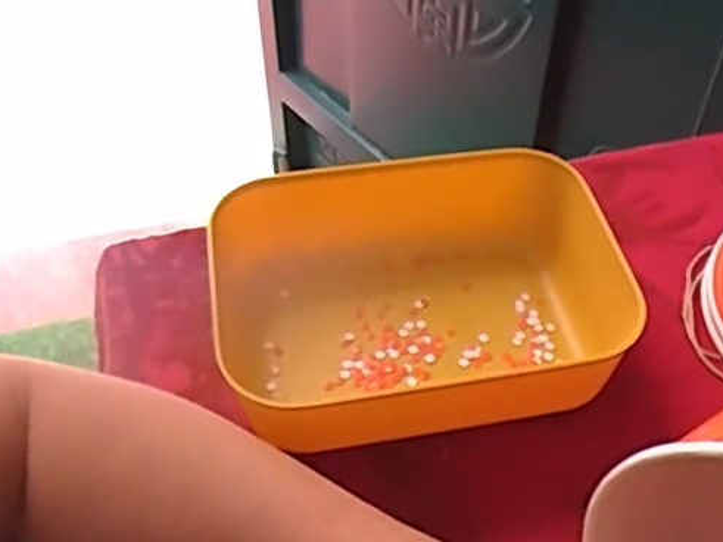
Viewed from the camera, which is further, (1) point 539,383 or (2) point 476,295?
(2) point 476,295

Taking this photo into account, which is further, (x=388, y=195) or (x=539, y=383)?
(x=388, y=195)

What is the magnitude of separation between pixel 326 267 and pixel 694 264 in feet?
0.685

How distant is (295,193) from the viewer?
44.4 centimetres

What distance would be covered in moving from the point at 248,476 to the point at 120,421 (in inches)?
2.11

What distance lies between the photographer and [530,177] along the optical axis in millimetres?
454

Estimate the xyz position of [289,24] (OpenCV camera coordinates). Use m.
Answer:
(-0.104, -0.355, 1.230)

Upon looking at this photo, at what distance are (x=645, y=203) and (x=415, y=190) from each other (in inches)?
5.93

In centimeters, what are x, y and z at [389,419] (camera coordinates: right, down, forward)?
(1.2, 6.4, 36.6)

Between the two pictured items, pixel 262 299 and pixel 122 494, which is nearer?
pixel 122 494

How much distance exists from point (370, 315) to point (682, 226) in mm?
201

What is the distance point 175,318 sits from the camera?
1.482 ft

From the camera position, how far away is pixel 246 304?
0.443 metres

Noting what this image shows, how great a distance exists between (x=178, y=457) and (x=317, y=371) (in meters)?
0.123

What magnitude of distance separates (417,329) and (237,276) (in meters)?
0.100

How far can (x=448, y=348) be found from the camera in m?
0.432

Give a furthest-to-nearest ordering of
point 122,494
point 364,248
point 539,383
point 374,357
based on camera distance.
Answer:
point 364,248
point 374,357
point 539,383
point 122,494

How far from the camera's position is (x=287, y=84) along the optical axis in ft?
4.214

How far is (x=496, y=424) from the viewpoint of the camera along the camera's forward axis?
39.7 cm

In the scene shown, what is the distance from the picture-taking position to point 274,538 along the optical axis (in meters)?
0.299

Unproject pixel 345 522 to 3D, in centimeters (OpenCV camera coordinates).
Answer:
(-0.6, 9.1, 30.8)

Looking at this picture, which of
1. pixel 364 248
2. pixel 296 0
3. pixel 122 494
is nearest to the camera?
pixel 122 494

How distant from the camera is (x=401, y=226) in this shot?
0.469 m
